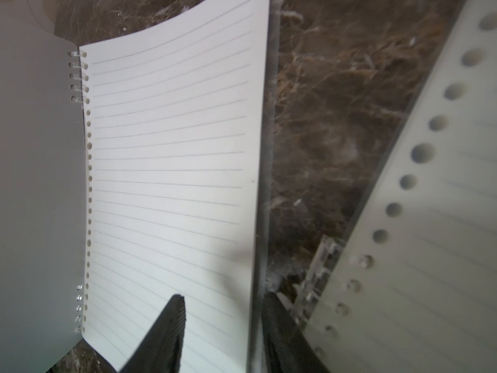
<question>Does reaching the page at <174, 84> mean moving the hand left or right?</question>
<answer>Left</answer>
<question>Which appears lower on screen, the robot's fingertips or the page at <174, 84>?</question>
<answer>The robot's fingertips</answer>
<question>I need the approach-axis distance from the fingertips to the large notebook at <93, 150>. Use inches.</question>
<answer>Approx. 4.9 in</answer>
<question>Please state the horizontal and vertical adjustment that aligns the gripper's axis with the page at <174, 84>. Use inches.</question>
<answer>Left by 1.4 in, then up by 3.2 in</answer>
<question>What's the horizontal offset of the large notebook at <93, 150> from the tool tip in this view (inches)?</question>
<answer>Left by 4.9 in</answer>
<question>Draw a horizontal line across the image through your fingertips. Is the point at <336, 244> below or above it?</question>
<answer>Above</answer>
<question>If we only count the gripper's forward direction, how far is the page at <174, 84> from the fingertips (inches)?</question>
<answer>Approx. 3.6 in</answer>
